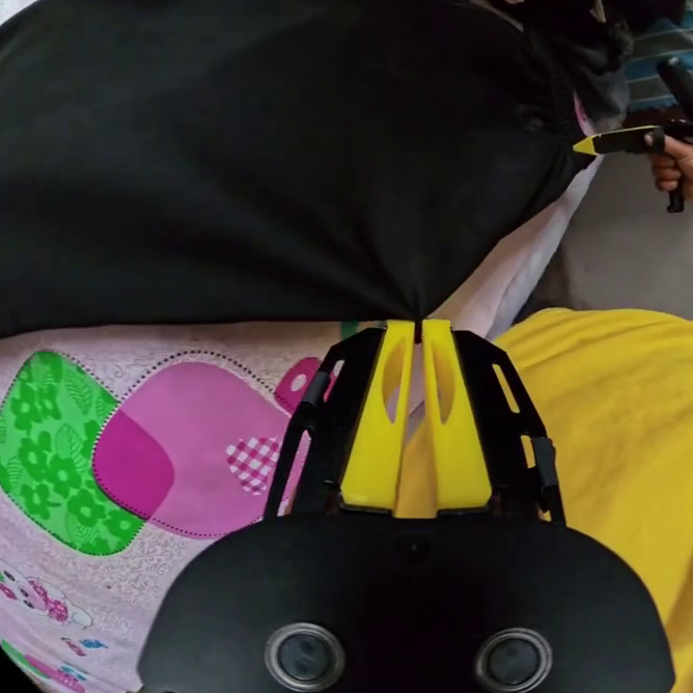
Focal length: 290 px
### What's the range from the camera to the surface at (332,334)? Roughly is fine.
Its depth is about 210 mm.

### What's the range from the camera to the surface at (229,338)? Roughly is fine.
Its depth is about 178 mm.

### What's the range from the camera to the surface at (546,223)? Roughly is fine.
Its depth is about 311 mm.

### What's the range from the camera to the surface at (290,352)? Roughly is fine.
Its depth is about 200 mm.

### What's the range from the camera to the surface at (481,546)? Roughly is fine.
Its depth is about 45 mm.

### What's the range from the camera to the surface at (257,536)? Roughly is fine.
Its depth is about 54 mm.

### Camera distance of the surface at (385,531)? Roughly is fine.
The surface at (385,531) sits about 51 mm away.

